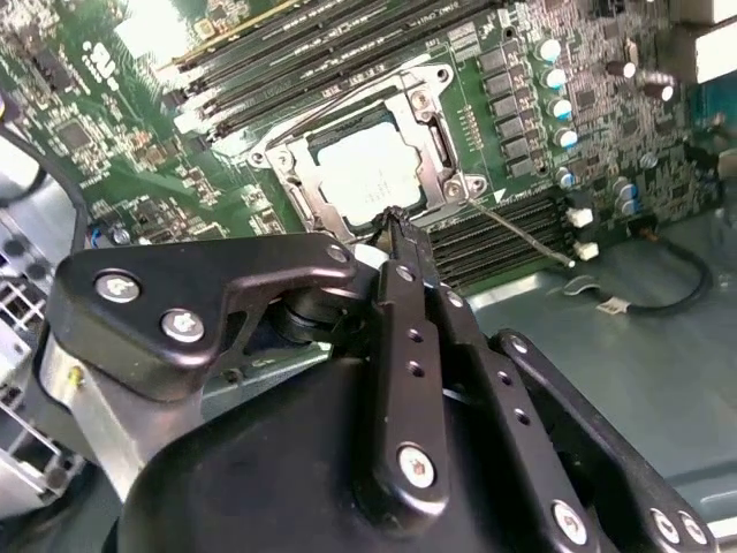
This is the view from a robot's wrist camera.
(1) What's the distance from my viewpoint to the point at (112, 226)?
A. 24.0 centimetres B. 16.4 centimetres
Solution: A.
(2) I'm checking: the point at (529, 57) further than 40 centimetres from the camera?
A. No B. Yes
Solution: A.
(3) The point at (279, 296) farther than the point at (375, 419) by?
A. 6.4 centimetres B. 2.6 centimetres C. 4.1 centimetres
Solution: C.
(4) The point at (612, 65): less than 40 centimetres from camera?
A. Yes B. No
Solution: A.
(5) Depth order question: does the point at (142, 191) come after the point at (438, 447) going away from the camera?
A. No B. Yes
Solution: B.
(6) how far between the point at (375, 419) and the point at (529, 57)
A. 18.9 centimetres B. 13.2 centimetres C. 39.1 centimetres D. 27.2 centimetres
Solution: A.
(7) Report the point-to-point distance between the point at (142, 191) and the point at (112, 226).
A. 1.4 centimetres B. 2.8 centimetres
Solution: B.
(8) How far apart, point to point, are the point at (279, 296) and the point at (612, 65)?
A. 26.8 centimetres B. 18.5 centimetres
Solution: B.
